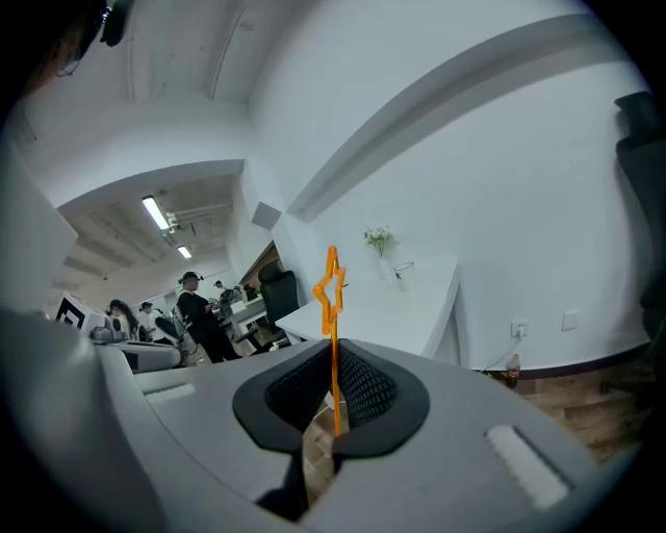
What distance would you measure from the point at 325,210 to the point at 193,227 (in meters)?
3.99

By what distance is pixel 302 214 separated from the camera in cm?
128.3

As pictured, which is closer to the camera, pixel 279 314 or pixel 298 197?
pixel 298 197

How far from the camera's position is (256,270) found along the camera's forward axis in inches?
115.96

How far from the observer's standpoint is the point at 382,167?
697 mm

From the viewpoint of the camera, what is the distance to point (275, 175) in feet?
3.79

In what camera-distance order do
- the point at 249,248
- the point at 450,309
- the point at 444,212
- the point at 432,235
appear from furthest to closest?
the point at 249,248 → the point at 432,235 → the point at 444,212 → the point at 450,309

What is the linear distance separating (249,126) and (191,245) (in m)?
4.41

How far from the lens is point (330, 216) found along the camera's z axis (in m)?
1.06

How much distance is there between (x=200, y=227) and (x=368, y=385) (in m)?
4.86

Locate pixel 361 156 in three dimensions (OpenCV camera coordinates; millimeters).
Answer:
(147, -577, 752)

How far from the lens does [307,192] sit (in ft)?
3.33

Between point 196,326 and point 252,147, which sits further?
point 196,326

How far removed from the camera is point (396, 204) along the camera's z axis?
715 mm

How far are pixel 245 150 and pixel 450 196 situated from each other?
1.65 m

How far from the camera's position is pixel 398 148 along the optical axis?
23.91 inches

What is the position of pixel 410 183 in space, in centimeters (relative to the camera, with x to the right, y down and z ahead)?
(34.6, -36.2, 63.3)

